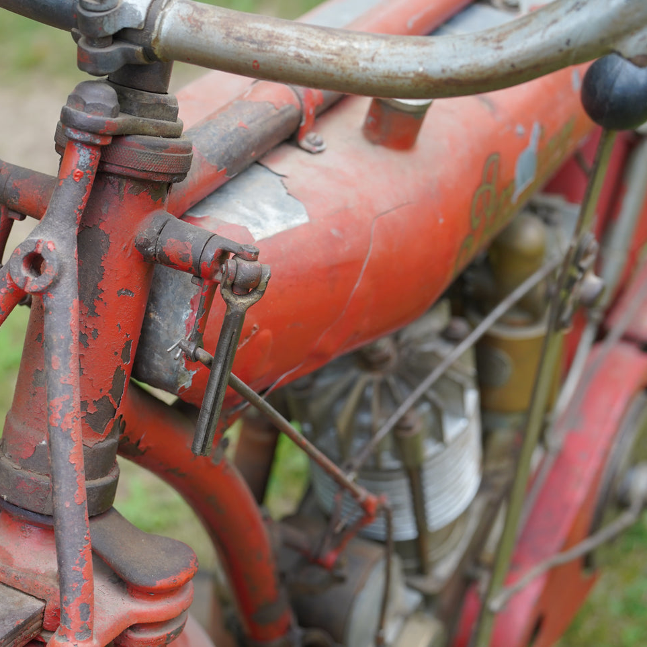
(1) If you measured from the camera, how much farther would the surface at column 572, row 502 be than the surface at column 613, row 45? In cm, please. Format: JSON
Solution: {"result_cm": 54}
(2) From this vantage point, how far off is the tank filler cap at column 395, row 121? In cm, please. Format: JSON
Solution: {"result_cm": 90}
(3) Report the depth value at the surface at column 447, row 397. In cm, please. Format: JSON
Solution: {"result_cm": 111}
(4) Work out how far the surface at column 633, row 52 is from the camera's viewpoint. In cm, please. Format: JSON
Solution: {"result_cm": 70}
(5) distance from the tank filler cap at column 395, row 121 to the surface at column 633, row 52? In cm, please. Format: JSON
Solution: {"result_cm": 22}
